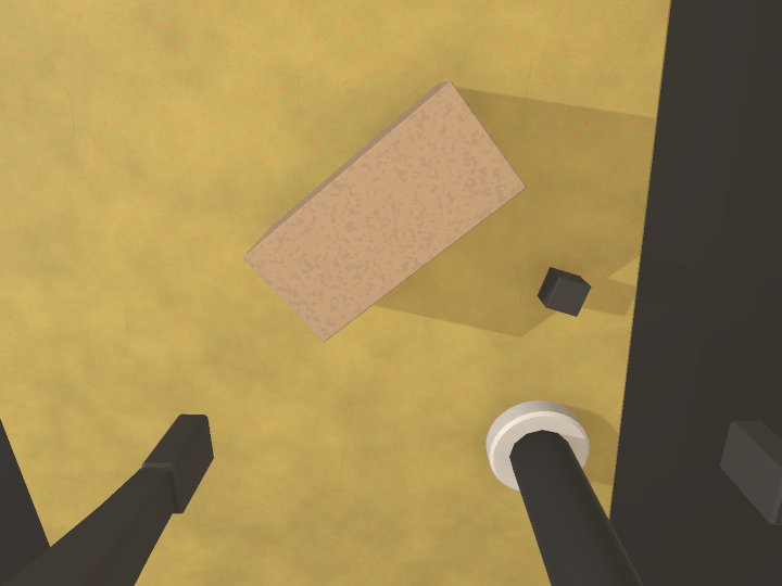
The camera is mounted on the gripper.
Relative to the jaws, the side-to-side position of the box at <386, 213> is 2.4 cm left.
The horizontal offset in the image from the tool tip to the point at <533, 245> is 9.1 cm right.
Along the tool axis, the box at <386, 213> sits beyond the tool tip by 23.5 cm.
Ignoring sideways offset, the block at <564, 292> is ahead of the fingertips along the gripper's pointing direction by 30.0 cm.
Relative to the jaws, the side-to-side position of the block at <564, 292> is 11.1 cm right.
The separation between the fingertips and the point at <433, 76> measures 32.9 cm.
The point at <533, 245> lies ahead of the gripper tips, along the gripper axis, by 32.5 cm.
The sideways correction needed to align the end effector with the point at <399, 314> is 1.7 cm left.
